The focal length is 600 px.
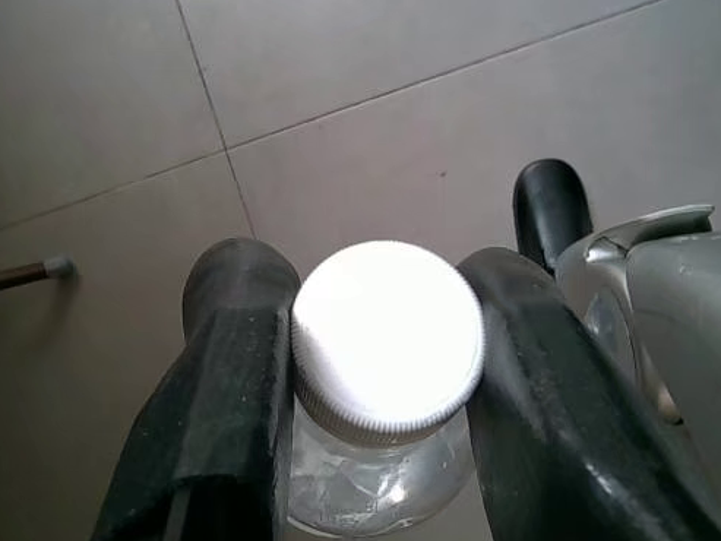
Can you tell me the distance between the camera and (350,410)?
0.251 ft

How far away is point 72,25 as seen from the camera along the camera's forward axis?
26.58 inches

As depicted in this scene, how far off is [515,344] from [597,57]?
611 mm

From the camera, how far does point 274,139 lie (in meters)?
0.664

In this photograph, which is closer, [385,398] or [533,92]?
[385,398]

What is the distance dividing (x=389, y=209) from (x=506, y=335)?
591 mm

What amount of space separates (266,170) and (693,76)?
449 millimetres

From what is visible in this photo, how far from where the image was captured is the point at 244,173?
0.679 m

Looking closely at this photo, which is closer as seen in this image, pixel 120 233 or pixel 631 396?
pixel 631 396

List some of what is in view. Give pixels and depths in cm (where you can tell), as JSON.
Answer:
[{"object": "tiled floor", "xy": [418, 32], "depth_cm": 61.6}, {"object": "clear bottle", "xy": [388, 366]}]

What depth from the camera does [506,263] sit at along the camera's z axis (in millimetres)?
89

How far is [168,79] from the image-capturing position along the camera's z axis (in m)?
0.668

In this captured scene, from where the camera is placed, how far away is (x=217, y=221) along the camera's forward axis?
0.696 metres

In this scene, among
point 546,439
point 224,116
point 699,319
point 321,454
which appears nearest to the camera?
point 546,439

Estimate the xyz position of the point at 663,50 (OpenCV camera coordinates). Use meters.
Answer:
(0.298, -0.217, 0.587)

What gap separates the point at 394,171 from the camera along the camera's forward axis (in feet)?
2.135

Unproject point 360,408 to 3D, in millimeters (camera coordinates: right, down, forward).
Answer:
(0, 18, 77)

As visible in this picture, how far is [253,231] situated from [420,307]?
62.5cm
